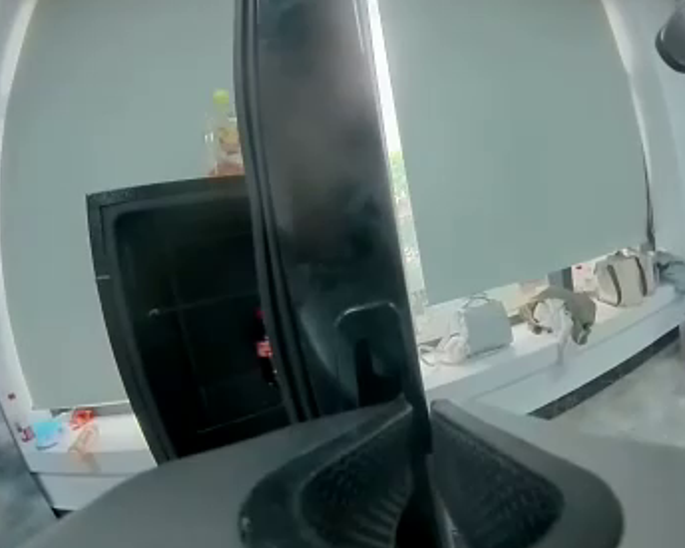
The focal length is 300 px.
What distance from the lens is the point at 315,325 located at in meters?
0.115

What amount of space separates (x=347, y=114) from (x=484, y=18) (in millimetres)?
1713

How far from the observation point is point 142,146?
105.2 centimetres

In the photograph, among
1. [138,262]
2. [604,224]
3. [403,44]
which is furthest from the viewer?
[604,224]

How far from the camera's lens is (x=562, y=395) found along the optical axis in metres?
1.095

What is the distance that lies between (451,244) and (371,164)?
1.177 meters

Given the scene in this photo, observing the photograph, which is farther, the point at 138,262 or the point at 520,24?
the point at 520,24

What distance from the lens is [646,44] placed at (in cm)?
99.0

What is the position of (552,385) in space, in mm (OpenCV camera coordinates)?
(892, 516, 1072)

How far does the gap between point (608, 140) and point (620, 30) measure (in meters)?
0.957

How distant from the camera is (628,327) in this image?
3.586ft

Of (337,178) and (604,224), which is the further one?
(604,224)

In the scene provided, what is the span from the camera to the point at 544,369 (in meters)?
1.056

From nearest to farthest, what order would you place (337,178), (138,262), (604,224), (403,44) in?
(337,178), (138,262), (403,44), (604,224)

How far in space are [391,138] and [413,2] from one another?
0.724m

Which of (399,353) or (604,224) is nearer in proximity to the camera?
(399,353)

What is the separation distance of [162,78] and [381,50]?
906 mm

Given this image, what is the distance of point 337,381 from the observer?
0.115m

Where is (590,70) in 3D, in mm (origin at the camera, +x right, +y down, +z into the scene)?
(1426, -1239, 1168)

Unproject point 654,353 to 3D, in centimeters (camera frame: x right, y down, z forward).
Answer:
(178.9, 52.7, 115.6)

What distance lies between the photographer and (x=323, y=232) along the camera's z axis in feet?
0.364

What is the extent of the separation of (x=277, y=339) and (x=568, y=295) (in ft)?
4.658

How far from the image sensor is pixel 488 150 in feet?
3.836
